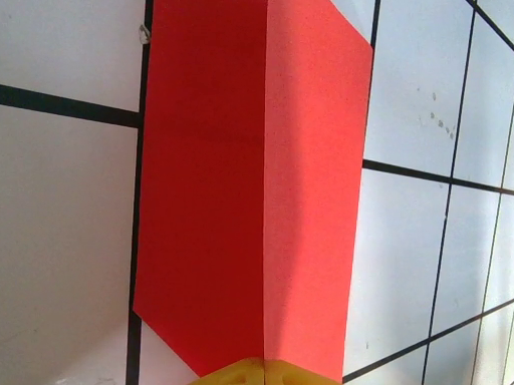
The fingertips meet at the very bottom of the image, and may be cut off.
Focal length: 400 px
What two moves in the plane perpendicular to the gripper's axis would put the TCP in line with the paper at (247, 183)? Answer in a sentence.

Move 0.003 meters left and 0.043 meters up to align with the paper at (247, 183).

if the hand moves 0.03 meters straight ahead, does it still fall short of the paper at (247, 183)
Write 1 for yes and 0 for no.

0

